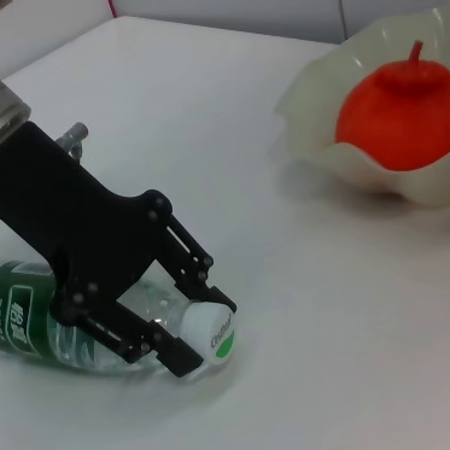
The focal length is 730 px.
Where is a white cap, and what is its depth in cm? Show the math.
Pixel: (208, 331)
Edge pixels: (206, 303), (206, 362)
Size in pixels = 362 - 303 = 59 px
Real size: about 3.1 cm
Depth = focal length * real size / size in pixels = 730 * 3.1 / 59 = 38.4 cm
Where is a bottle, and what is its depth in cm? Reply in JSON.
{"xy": [4, 301], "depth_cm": 42.0}
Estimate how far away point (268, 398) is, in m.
0.37
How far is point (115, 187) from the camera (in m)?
0.61
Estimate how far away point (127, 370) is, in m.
0.42
